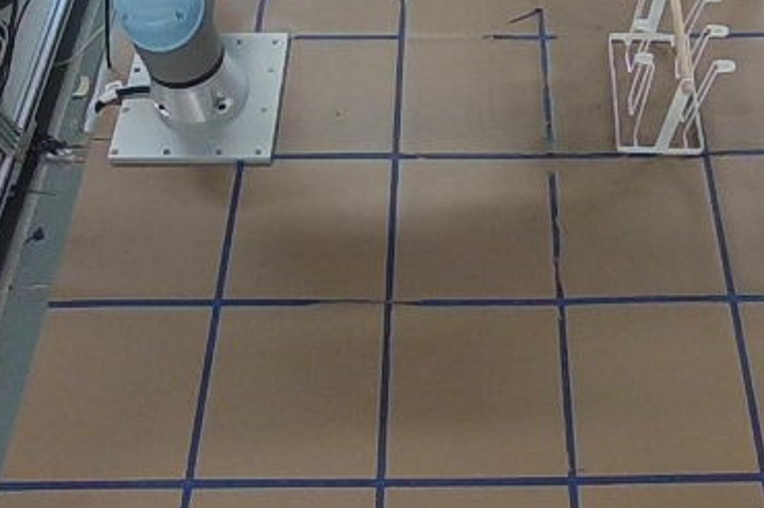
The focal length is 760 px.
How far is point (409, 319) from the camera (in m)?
1.053
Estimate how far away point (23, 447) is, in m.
0.970
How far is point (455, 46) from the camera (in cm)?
129.2
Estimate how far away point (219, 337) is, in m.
1.039
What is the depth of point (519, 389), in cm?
100.2
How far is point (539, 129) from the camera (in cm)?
120.2
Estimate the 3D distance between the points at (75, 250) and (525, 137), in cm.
68.9
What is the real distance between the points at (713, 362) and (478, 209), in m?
0.391
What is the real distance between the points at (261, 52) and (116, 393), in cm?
57.4
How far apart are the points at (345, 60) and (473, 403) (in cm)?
60.7
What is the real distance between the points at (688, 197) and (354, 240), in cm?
50.2
